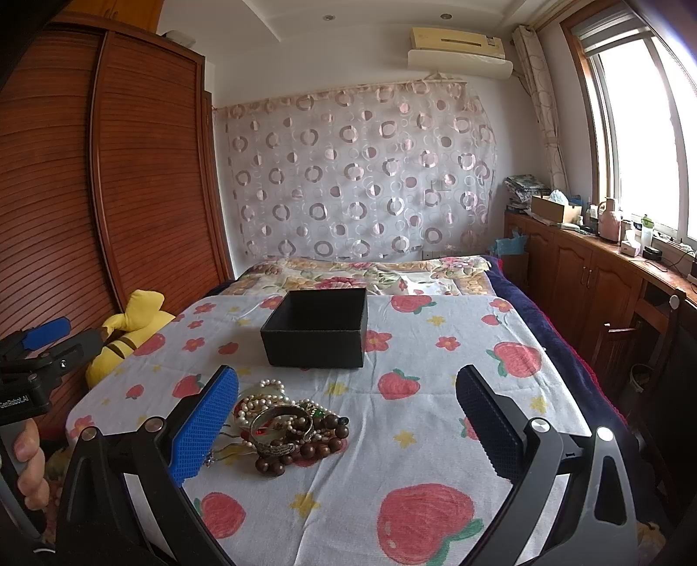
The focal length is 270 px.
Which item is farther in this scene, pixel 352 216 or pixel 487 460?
pixel 352 216

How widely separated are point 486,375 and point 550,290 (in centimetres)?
155.7

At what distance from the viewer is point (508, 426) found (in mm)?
63

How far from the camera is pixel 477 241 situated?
6.740 ft

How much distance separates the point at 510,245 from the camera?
5.329 ft

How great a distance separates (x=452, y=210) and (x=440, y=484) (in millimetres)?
2148

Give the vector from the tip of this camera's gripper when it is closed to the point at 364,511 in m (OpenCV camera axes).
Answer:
(0.013, 0.134, 0.030)

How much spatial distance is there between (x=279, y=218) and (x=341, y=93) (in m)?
1.208

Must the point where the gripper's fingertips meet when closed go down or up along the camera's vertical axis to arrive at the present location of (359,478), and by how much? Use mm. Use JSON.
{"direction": "down", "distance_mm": 121}

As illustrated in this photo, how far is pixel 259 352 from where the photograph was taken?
37.9cm

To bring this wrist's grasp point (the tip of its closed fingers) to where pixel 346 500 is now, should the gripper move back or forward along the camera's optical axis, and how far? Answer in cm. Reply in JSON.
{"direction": "forward", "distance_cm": 4.0}

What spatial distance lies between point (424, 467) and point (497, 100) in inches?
99.29

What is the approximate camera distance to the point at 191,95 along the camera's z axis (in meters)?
0.936

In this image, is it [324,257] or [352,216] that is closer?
[352,216]

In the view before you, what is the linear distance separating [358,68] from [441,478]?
246.1 centimetres

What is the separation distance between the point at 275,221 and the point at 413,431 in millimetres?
2236

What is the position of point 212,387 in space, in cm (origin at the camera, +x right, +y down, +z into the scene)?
(-5.1, 3.5, 8.8)

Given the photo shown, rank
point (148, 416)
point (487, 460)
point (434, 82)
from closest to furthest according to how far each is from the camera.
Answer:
point (487, 460) < point (148, 416) < point (434, 82)

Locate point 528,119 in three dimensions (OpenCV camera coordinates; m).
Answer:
(1.565, -1.505, 1.542)

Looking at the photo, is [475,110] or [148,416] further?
[475,110]

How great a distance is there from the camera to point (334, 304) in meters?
0.424

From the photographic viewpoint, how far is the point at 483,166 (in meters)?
1.796

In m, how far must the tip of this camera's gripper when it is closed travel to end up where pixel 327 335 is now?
0.183

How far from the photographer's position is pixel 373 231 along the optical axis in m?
2.169

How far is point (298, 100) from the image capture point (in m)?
1.766

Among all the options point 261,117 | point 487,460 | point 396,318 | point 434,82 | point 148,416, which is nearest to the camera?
point 487,460

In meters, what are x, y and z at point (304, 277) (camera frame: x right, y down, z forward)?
(-0.221, -0.082, 1.384)
